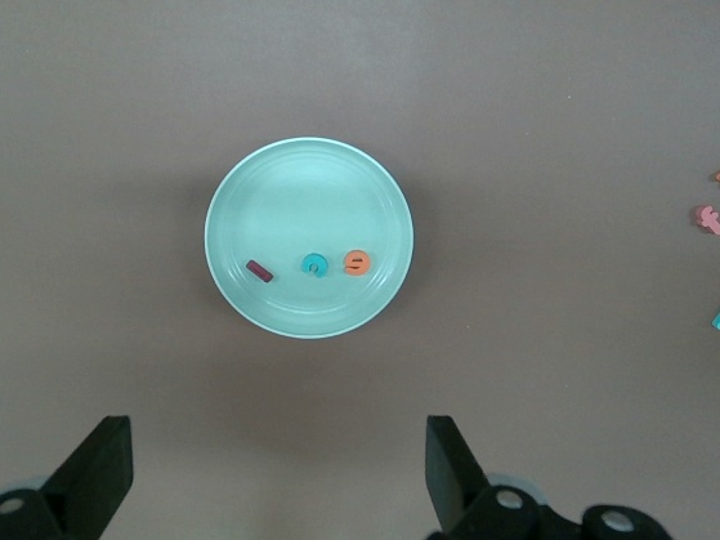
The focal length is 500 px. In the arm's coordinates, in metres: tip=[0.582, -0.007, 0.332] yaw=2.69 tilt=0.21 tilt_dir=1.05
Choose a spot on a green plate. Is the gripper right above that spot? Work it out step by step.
Green plate: pixel (303, 196)
Spot straight below the gripper: (305, 201)
Gap right in the picture ~ -0.001 m
Gap up in the picture ~ 0.005 m
Picture right, in the arm's axes = (cos(yaw), sin(yaw)) = (cos(2.69), sin(2.69)) = (-0.900, 0.436)
Picture up, in the arm's axes = (-sin(yaw), cos(yaw)) = (-0.436, -0.900)
Move = gap right * picture right + gap up * picture up = -0.001 * (-0.900, 0.436) + 0.005 * (-0.436, -0.900) = (-0.001, -0.005) m
New position = tip + move = (0.582, -0.007) + (-0.001, -0.005) = (0.581, -0.012) m
Length of the move = sqrt((-0.001)**2 + (-0.005)**2) = 0.005 m
Lined up (within 0.02 m)? 0.005 < 0.02, so yes
